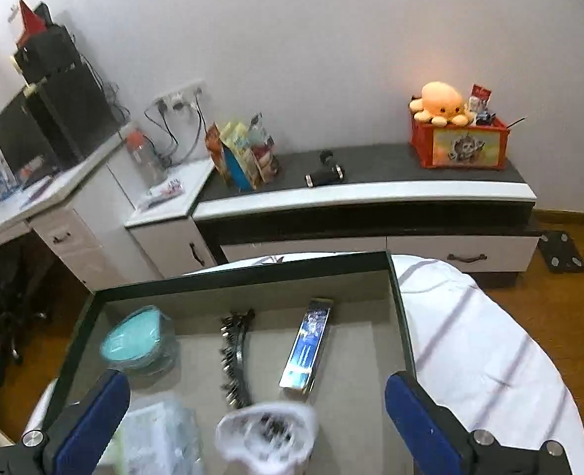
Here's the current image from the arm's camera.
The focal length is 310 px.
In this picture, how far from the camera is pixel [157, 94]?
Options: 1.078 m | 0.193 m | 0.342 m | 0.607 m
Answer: 1.078 m
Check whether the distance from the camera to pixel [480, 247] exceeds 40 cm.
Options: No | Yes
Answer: Yes
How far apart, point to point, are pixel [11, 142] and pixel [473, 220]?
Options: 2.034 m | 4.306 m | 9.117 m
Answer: 2.034 m
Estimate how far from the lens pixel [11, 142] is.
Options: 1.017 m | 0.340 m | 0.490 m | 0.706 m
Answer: 1.017 m
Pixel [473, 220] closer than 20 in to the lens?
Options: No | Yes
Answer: No
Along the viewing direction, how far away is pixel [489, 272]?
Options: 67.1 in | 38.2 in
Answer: 38.2 in
